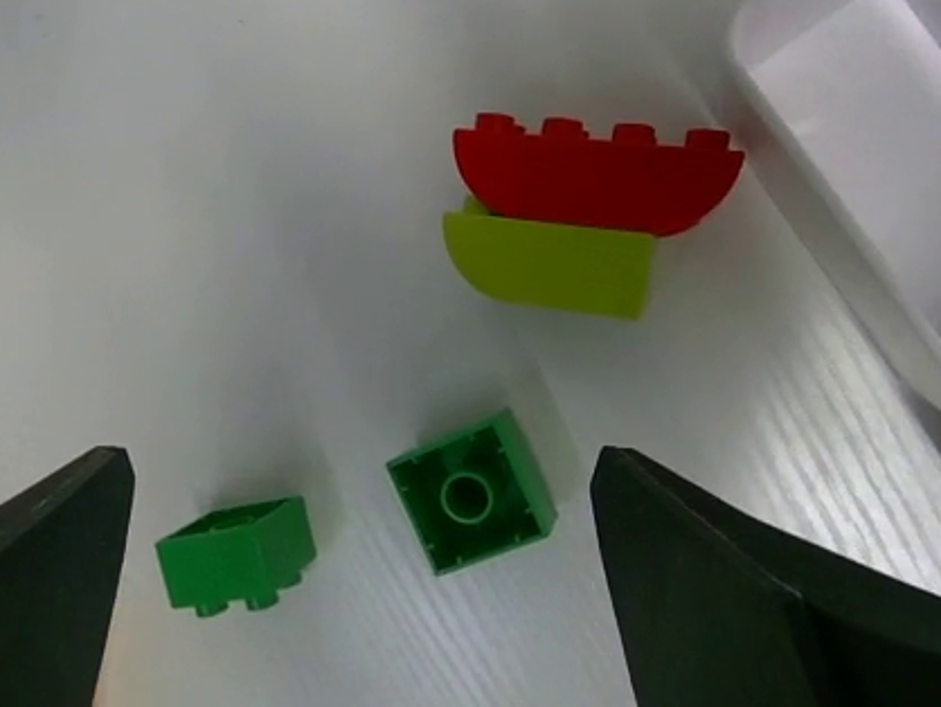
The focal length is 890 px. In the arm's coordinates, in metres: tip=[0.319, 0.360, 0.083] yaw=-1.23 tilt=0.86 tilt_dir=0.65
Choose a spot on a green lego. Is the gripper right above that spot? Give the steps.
Green lego: at (473, 491)
Spot straight below the gripper: (481, 403)
Gap right in the picture: about 0.001 m
Gap up in the picture: about -0.021 m
Picture right, in the arm's axes = (cos(yaw), sin(yaw)) = (cos(-1.23), sin(-1.23)) = (0.334, -0.942)
Picture up, in the arm's axes = (-sin(yaw), cos(yaw)) = (0.942, 0.334)
Move = gap right * picture right + gap up * picture up = 0.001 * (0.334, -0.942) + (-0.021) * (0.942, 0.334) = (-0.019, -0.008) m
New position = tip + move = (0.319, 0.360) + (-0.019, -0.008) = (0.300, 0.352) m
Distance to move = sqrt((-0.019)^2 + (-0.008)^2) = 0.021 m
Lined up (within 0.02 m)? 0.021 >= 0.02, so no
